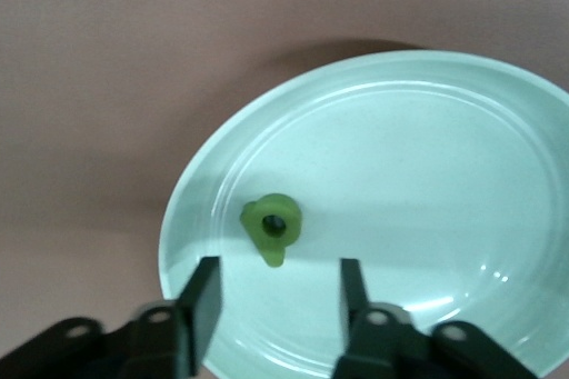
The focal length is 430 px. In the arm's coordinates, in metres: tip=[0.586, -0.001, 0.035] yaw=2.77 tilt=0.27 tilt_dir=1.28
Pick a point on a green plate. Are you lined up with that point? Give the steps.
Green plate: pixel (487, 179)
Where the gripper would land: (284, 236)
Gap right in the image ≈ 0.089 m
Gap up in the image ≈ 0.024 m
Image right, in the arm's axes = (cos(yaw), sin(yaw)) = (cos(2.77), sin(2.77)) = (-0.932, 0.363)
Image up, in the arm's axes = (-sin(yaw), cos(yaw)) = (-0.363, -0.932)
Move = gap right × image right + gap up × image up = 0.089 × (-0.932, 0.363) + 0.024 × (-0.363, -0.932) = (-0.092, 0.010) m
Goal = tip + move = (0.586, -0.001) + (-0.092, 0.010) = (0.494, 0.009) m
Distance to move = √((-0.092)² + 0.010²) = 0.093 m
Lined up (within 0.02 m)? 0.093 ≥ 0.02, so no
